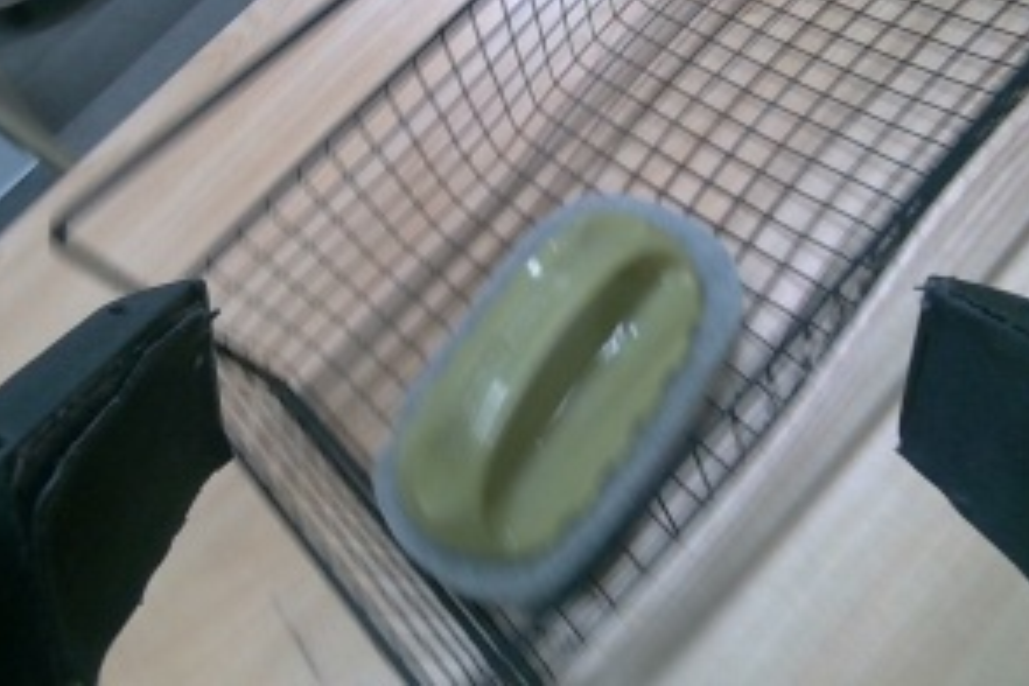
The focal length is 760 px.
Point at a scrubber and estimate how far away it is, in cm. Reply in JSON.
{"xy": [554, 397], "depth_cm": 21.7}
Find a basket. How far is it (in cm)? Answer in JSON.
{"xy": [761, 40], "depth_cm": 29.6}
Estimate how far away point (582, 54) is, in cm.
32.1
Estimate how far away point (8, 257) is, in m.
0.385
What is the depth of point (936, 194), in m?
0.241
